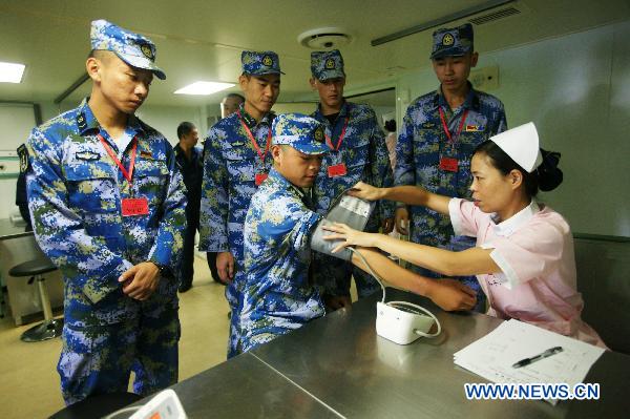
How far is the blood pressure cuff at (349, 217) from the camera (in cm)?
140.5
